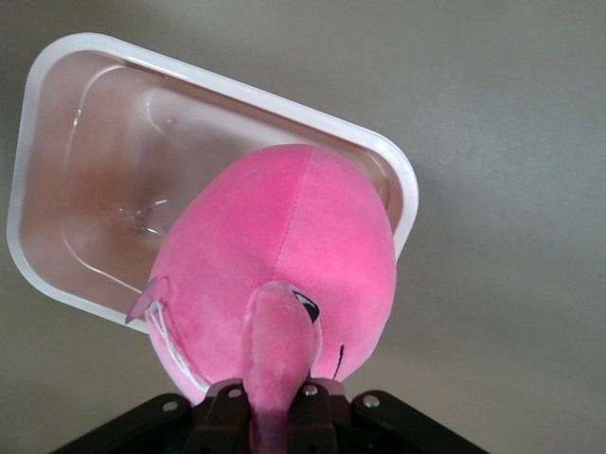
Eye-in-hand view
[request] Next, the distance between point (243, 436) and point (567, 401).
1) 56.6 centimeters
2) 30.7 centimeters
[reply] 1) 56.6 centimeters
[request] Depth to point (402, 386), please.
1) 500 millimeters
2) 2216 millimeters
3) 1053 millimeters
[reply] 1) 500 millimeters
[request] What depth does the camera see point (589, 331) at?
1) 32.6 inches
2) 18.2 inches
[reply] 2) 18.2 inches
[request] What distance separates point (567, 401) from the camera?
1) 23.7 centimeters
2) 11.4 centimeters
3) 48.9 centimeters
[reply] 3) 48.9 centimeters
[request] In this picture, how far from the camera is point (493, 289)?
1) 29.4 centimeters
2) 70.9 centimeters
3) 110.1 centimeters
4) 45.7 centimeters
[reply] 4) 45.7 centimeters
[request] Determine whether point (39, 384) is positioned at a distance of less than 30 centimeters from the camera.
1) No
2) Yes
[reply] 1) No
